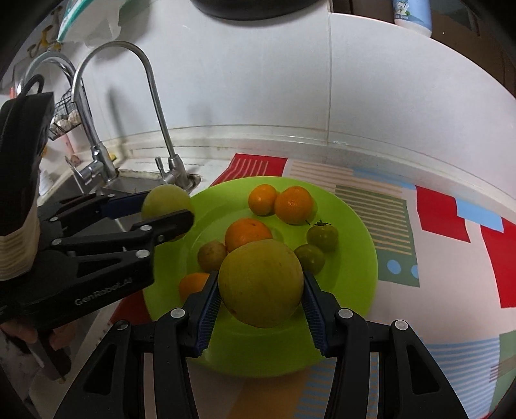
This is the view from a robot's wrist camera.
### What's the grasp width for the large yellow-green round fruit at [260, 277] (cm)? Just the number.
4.3

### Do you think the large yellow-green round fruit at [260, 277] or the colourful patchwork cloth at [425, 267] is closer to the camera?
large yellow-green round fruit

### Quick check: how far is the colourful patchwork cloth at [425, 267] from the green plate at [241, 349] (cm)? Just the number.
20.0

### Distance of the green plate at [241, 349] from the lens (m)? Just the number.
0.118

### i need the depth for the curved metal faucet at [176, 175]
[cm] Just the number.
28.5

